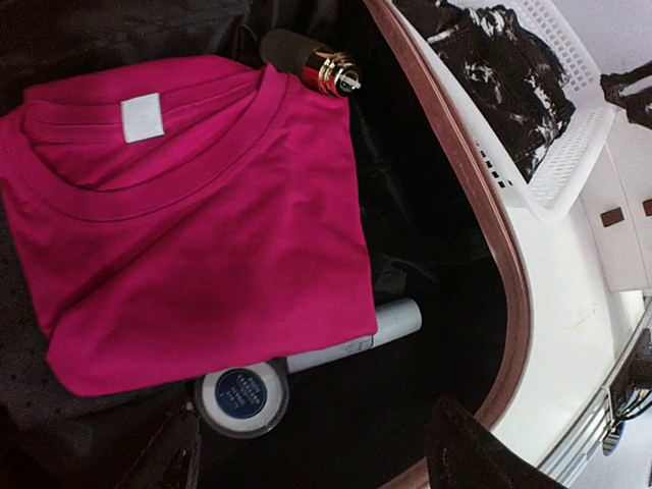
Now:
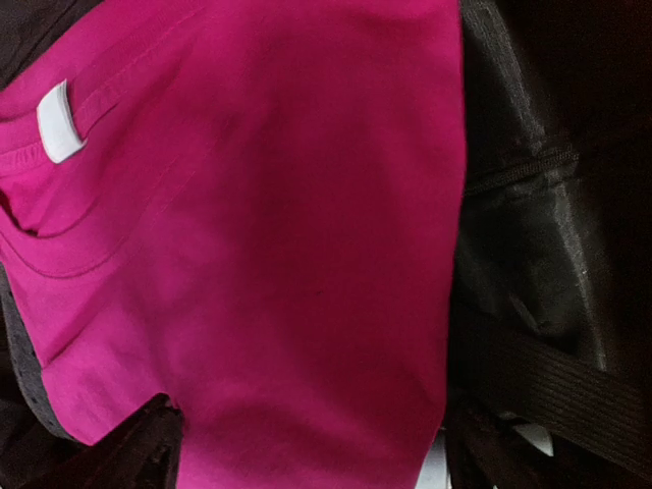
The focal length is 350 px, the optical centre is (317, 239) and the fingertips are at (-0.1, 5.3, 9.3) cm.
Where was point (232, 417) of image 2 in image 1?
[283, 258]
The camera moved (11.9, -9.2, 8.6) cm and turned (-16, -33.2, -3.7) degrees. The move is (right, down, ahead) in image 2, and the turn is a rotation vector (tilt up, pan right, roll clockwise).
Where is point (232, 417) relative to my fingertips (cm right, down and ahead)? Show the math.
Match in image 1: (283, 258)
Lens distortion: significant, but it mostly cancels in the depth
With the camera's turn undone = (283, 258) rotated by (16, 33.2, 3.7) degrees = (506, 157)
Parallax in x = 506 - 232 = 274 px
Pixels from centre = 506 - 317 = 189 px
Depth = (focal length * move right - pixels from centre * move ahead) / parallax = (350 * 11.9 - 189 * 8.6) / 274 = (4165 - 1625.4) / 274 = 2539.6 / 274 = 9.3 cm
Right of the camera ~ -2.5 cm
Down from the camera ~ 5.3 cm
From the fingertips = (right, down, depth) - fingertips = (-2.5, 5.3, 9.3) - (-0.1, 5.3, 9.3) = (-2.4, 0.0, 0.0) cm
If I closed now, would that point be between the fingertips? maybe
